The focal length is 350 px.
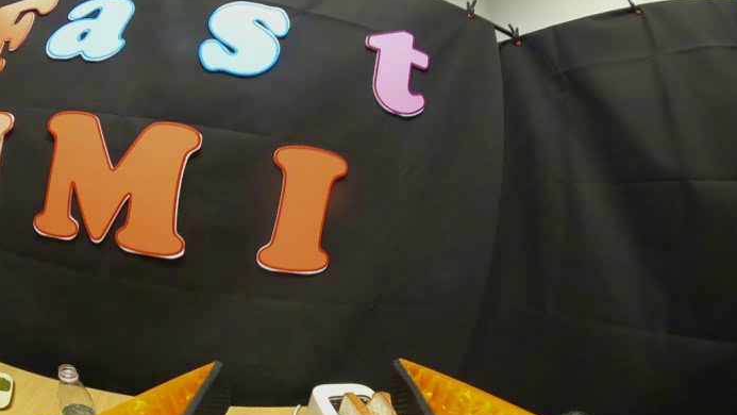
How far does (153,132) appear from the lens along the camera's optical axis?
1.913ft

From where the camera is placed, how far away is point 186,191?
63.4cm

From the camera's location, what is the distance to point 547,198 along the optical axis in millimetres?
868

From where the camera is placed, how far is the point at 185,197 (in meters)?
0.63

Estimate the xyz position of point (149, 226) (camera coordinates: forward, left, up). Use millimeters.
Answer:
(593, 444, -42)

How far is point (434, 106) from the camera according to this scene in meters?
0.94

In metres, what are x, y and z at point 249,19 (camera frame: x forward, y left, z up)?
(0.681, 0.265, 0.527)

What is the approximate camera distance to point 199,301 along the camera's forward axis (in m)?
0.65

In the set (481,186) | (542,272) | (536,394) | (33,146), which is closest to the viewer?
(33,146)

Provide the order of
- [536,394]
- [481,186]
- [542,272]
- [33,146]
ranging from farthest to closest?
[481,186] > [542,272] > [536,394] > [33,146]

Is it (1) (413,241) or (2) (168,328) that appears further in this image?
(1) (413,241)

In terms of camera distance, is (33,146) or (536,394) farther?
(536,394)

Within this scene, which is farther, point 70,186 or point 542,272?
point 542,272

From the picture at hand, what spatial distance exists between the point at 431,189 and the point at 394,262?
240 millimetres

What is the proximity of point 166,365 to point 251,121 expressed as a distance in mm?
670

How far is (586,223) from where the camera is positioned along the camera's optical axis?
2.441 feet

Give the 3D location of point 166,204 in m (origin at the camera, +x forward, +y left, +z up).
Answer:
(0.610, 0.410, 0.008)

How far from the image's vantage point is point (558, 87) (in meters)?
0.91

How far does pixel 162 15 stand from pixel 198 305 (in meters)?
0.79

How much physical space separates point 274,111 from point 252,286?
17.76 inches

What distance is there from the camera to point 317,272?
76.8cm

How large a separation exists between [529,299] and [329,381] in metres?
0.57

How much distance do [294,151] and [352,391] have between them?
573 mm
